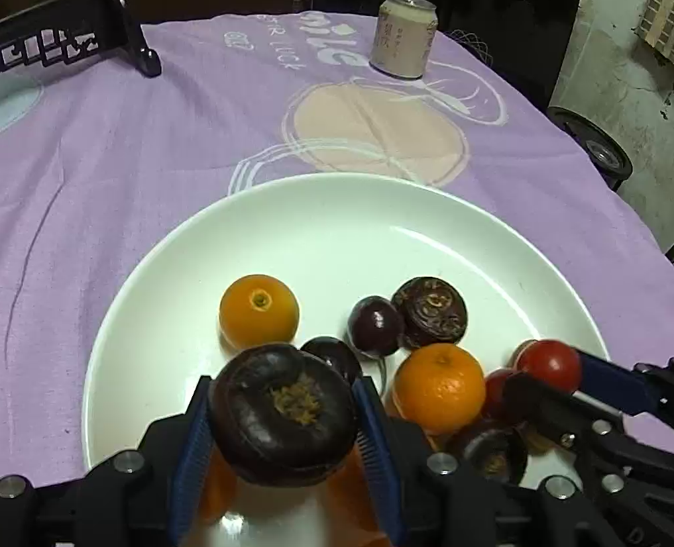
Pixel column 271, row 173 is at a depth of 276 millimetres.
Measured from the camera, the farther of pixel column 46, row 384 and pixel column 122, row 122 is pixel column 122, row 122.
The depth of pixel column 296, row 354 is 115 millimetres.
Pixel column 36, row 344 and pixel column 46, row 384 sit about 24 millimetres from each other.
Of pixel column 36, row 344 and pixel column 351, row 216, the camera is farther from pixel column 351, row 216.
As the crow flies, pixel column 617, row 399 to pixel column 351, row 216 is 173 millimetres.
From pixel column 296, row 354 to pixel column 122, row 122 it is 288 millimetres.
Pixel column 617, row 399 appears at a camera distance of 144 millimetres.
